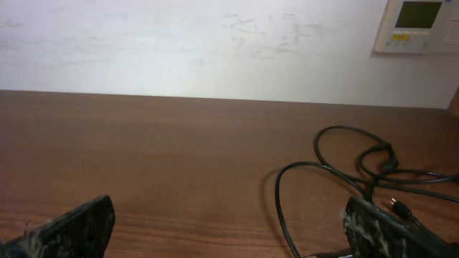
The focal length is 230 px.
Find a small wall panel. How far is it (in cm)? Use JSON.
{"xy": [419, 25], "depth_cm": 52.8}
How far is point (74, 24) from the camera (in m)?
0.562
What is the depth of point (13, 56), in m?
0.605
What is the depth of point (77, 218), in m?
0.074
